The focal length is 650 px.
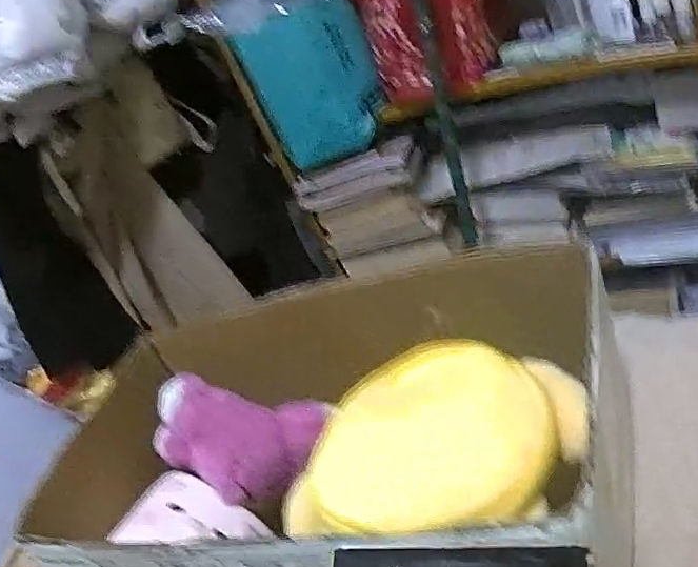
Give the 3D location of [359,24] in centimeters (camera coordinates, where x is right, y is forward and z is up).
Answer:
(0.2, 91.3, 38.7)

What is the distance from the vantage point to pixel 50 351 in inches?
41.92

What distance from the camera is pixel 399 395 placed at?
221 mm

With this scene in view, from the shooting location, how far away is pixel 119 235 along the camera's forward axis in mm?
1083

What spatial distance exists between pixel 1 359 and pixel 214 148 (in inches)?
21.08

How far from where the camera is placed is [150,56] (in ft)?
3.517

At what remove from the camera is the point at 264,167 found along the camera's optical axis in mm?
1179

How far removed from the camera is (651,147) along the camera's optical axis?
893mm

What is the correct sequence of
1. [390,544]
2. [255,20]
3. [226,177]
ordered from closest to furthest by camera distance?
[390,544], [255,20], [226,177]

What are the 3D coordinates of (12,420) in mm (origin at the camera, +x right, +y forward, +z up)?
(-697, 1183, -232)

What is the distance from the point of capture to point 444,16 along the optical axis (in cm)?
85.0

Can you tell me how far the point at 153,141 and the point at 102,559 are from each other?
3.087 ft

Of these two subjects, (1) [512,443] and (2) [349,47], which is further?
(2) [349,47]

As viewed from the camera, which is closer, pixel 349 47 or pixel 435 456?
pixel 435 456

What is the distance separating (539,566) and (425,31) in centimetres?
82.1

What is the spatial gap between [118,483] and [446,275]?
19.5cm

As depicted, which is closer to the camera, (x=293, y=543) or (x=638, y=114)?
(x=293, y=543)

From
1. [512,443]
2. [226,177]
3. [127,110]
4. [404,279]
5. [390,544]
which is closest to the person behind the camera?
[390,544]

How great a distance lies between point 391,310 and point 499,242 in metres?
0.773

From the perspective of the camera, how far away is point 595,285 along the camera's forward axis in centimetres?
22.4

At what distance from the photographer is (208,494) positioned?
28.7 cm

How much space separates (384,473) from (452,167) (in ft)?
2.374

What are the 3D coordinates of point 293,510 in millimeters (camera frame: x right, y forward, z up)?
(-22, 228, -82)
